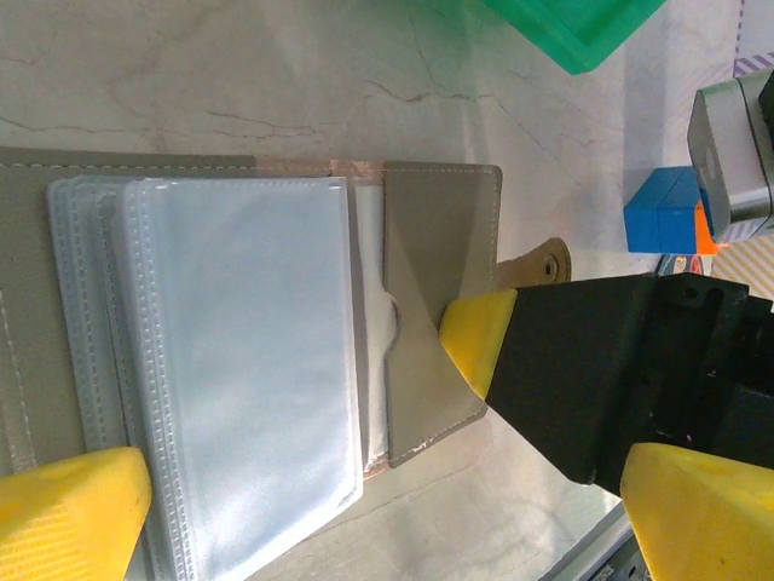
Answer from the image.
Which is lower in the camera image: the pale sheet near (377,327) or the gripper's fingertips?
The gripper's fingertips are lower in the camera image.
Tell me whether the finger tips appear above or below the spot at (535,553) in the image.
In the image, the finger tips are above the spot at (535,553).
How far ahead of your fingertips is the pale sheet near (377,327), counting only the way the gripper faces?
Something like 7cm.
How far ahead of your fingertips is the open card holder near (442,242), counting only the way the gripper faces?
Something like 10cm.
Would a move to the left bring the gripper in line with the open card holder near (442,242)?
No
